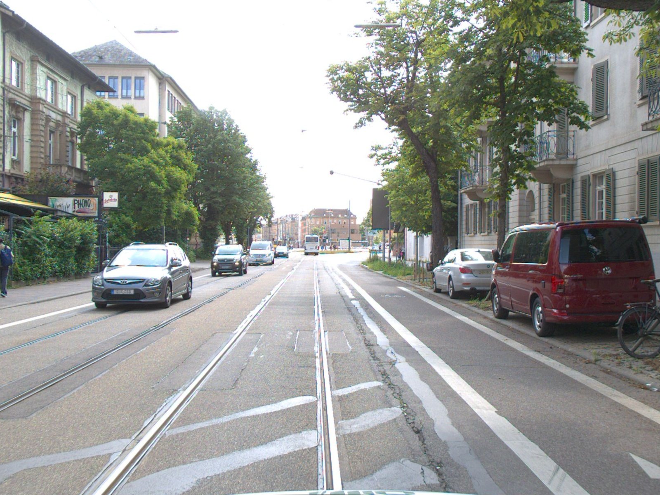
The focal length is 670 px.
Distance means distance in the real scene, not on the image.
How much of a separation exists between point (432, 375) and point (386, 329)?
4.57 meters

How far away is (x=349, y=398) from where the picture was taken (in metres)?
6.78

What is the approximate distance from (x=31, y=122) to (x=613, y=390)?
128 feet

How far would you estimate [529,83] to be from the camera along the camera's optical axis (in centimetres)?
1631

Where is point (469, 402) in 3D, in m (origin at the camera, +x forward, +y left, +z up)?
(6.66, -1.39, -1.47)

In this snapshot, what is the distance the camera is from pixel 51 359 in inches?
345

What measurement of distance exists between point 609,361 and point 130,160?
3602 cm

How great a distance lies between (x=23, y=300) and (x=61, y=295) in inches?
82.2

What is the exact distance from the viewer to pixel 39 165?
39574 millimetres

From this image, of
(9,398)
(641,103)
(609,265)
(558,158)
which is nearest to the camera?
(9,398)

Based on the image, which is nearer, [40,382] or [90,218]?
[40,382]

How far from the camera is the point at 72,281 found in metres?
29.0

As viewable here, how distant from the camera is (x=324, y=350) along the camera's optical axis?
10020 mm

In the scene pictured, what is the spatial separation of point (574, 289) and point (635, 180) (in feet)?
32.6

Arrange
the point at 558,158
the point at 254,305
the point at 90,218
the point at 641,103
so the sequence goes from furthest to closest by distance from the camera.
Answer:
1. the point at 90,218
2. the point at 558,158
3. the point at 641,103
4. the point at 254,305

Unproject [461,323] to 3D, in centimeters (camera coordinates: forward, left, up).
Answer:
(1390, -274, -151)

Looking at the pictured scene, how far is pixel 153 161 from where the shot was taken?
4070cm

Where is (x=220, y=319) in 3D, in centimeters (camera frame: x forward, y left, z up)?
(1371, 225, -140)

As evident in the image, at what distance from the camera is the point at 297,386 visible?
23.6 ft

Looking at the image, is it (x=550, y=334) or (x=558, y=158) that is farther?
(x=558, y=158)

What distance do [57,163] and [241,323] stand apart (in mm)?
34005

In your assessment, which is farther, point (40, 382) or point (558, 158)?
point (558, 158)

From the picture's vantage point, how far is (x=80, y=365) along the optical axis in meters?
8.38
